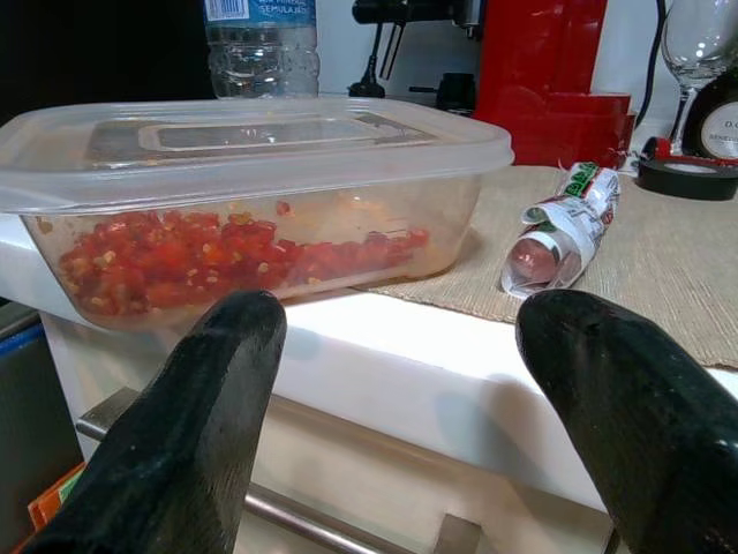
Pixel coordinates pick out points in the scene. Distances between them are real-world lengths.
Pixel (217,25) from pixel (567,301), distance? 25.5 cm.
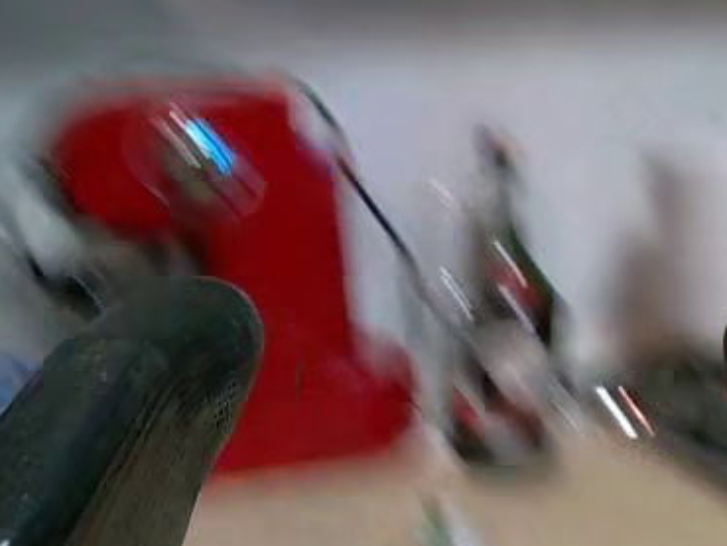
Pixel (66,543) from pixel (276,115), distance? 51.6 cm.
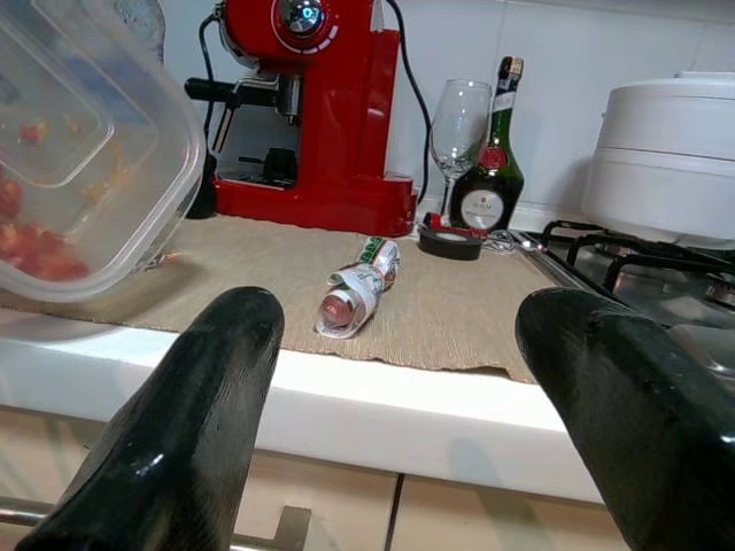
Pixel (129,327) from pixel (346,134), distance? 35.8 cm.
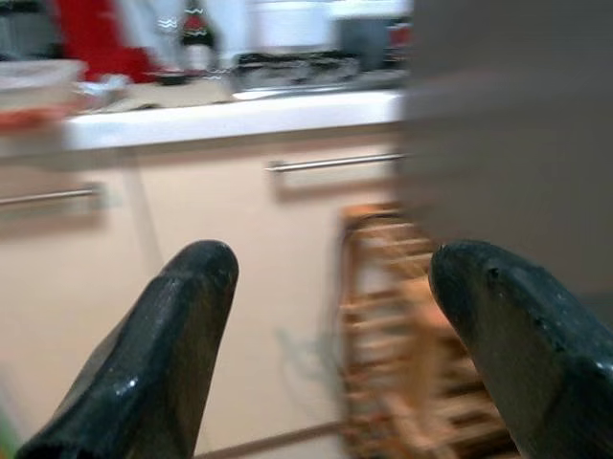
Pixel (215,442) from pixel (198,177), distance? 60.2 cm.
